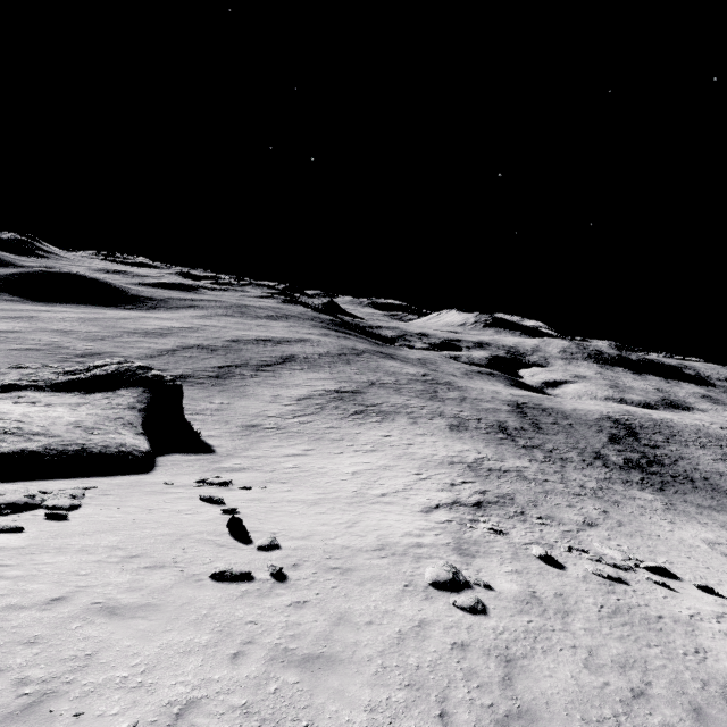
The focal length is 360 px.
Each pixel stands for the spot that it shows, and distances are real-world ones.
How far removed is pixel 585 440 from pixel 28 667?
5869 centimetres

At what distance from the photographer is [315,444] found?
3284 cm

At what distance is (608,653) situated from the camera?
31.9ft

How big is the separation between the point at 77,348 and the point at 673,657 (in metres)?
73.8

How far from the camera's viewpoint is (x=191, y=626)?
7863 mm

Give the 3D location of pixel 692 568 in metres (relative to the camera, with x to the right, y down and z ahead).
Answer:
(16.47, 10.27, 18.20)

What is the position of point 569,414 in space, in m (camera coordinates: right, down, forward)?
(36.48, 8.94, 64.31)

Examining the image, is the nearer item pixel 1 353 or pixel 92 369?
pixel 92 369

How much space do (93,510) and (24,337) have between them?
65675mm

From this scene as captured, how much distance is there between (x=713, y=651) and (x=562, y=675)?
6111 mm

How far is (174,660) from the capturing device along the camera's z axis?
6.85 meters

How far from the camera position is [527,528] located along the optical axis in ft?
65.2

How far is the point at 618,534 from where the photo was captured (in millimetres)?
21844

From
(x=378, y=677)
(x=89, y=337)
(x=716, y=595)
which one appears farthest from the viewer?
(x=89, y=337)

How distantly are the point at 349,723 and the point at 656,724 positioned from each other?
6630 mm

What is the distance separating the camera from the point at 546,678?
834 cm

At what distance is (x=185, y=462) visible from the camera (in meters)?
24.7

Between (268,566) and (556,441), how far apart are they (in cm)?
4698

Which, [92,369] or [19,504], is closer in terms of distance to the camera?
[19,504]

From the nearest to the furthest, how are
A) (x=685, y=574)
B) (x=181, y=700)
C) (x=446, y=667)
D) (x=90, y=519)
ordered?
1. (x=181, y=700)
2. (x=446, y=667)
3. (x=90, y=519)
4. (x=685, y=574)

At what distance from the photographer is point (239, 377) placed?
56531 mm

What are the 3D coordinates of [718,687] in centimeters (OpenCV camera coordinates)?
(890, 813, 911)

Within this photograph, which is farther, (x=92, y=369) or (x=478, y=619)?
(x=92, y=369)
